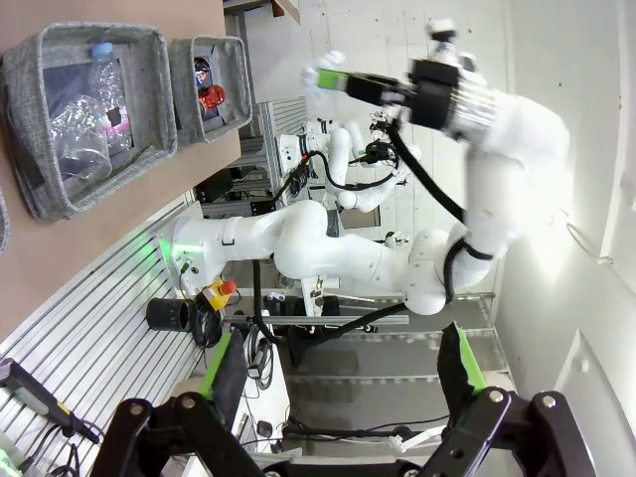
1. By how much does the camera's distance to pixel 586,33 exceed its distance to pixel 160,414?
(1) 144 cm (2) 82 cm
(1) 144 cm
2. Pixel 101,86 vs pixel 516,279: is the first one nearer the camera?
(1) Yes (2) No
(1) Yes
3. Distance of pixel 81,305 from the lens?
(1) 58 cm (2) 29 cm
(1) 58 cm
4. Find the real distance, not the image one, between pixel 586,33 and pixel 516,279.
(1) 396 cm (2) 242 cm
(2) 242 cm
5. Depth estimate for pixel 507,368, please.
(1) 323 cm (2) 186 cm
(1) 323 cm
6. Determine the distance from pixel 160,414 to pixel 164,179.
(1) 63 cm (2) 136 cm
(1) 63 cm
